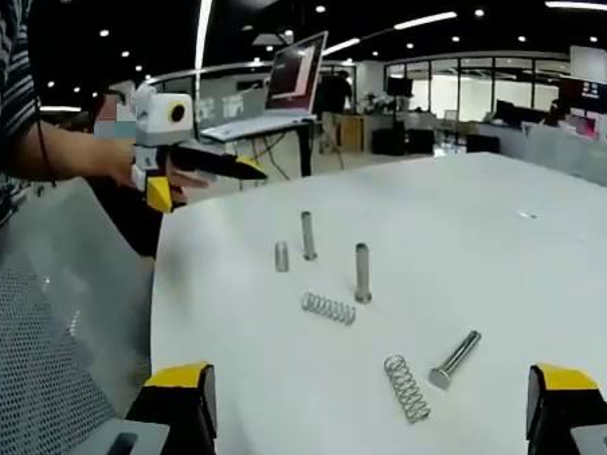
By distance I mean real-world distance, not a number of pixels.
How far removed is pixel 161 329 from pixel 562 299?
1.361 feet

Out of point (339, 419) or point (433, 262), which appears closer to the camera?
point (339, 419)

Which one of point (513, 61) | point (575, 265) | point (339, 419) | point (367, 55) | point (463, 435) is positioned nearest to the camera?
point (463, 435)

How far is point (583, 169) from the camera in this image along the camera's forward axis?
26.13 inches

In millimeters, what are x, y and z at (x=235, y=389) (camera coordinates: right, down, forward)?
(-55, 116, 181)

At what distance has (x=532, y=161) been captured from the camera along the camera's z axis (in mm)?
911

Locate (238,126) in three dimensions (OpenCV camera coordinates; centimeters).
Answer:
(-19.6, -28.8, 77.4)

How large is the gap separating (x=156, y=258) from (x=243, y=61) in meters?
5.491

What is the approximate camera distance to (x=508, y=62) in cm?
355.9

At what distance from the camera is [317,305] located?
0.258 m

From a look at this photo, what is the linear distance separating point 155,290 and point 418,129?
201.25 inches

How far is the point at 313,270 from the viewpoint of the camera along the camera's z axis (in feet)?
1.056

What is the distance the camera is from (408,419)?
0.452ft

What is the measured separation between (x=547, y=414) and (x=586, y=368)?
172mm

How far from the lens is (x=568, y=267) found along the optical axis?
0.238 metres

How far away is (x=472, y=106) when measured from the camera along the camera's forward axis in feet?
14.328

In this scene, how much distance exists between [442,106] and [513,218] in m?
5.533

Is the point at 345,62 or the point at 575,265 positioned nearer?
the point at 575,265

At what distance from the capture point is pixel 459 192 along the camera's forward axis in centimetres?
53.5

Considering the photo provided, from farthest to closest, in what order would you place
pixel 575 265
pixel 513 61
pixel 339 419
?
pixel 513 61 → pixel 575 265 → pixel 339 419

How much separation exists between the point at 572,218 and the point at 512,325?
1.309ft

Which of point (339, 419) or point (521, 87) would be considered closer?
point (339, 419)

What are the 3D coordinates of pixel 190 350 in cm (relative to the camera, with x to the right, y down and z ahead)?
(-10.5, 10.5, 22.2)
